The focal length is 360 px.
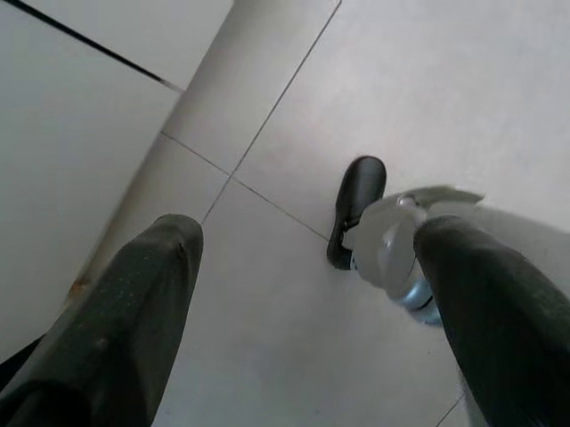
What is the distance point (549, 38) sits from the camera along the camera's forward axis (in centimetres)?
54.2

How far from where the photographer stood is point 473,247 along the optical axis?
0.266ft

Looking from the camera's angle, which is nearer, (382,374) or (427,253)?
(427,253)

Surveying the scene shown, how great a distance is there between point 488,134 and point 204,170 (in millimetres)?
457

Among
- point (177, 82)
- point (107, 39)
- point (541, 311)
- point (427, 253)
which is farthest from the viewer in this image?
point (177, 82)

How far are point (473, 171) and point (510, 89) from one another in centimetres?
13.4

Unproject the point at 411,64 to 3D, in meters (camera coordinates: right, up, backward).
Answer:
(0.188, 0.227, -0.554)

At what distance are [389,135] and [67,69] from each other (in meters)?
0.440

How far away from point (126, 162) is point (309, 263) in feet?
1.069

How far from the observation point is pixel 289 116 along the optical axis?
58.0 centimetres

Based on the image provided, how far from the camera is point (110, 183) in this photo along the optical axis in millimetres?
503

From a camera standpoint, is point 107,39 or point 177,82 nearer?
point 107,39

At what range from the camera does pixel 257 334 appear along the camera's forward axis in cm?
64.6

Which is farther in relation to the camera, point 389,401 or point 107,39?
point 389,401

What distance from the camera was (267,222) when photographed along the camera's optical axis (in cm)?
61.5

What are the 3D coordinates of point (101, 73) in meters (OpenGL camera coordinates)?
(-0.180, 0.135, -0.349)

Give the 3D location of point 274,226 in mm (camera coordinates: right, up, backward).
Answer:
(-23, -23, -615)

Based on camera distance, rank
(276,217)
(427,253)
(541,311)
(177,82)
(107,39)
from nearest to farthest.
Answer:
(541,311) → (427,253) → (107,39) → (177,82) → (276,217)

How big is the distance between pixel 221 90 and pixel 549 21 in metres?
0.505

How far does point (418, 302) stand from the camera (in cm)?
27.7

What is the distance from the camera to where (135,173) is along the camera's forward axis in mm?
573

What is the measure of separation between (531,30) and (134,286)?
68.0cm

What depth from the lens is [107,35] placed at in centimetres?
32.4
